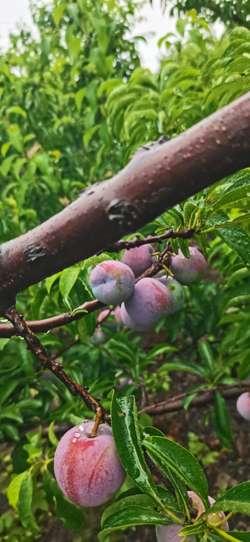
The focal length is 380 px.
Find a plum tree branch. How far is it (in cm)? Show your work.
Position in the image: (196, 401)
Endpoints: (137, 413), (246, 387)
Span in pixels = √((246 − 137)² + (413 − 387)²) = 112 px
Physical span ≈ 13.9 cm
Distance from the camera = focal length × physical span / span in pixels = 380 × 13.9 / 112 = 47.2 cm
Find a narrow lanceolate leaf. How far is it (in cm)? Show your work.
Position in the image: (131, 444)
Endpoints: (112, 396), (158, 505)
Span in pixels = √((158 − 112)² + (505 − 396)²) = 118 px
Physical span ≈ 6.4 cm
Distance from the camera = focal length × physical span / span in pixels = 380 × 6.4 / 118 = 20.6 cm
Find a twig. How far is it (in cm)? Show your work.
Position in the image: (53, 365)
Endpoints: (5, 310), (109, 423)
Span in pixels = √((109 − 5)² + (423 − 310)²) = 154 px
Physical span ≈ 9.0 cm
Distance from the camera = focal length × physical span / span in pixels = 380 × 9.0 / 154 = 22.2 cm
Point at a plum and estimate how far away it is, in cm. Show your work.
Position in the image: (88, 465)
Endpoints: (83, 424), (93, 505)
Span in pixels = √((93 − 83)² + (505 − 424)²) = 82 px
Physical span ≈ 4.9 cm
Distance from the camera = focal length × physical span / span in pixels = 380 × 4.9 / 82 = 22.7 cm
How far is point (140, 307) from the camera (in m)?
0.330
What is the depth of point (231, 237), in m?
0.238
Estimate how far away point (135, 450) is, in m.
0.201
